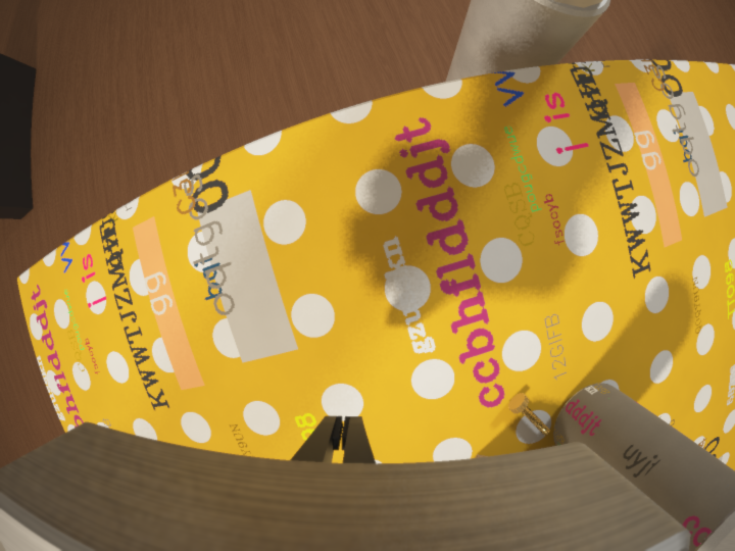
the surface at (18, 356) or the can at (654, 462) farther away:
surface at (18, 356)
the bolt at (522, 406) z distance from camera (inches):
6.5
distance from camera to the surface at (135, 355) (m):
0.193
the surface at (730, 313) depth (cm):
16.0
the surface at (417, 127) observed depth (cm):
17.0
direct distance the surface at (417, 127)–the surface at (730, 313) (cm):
28.0
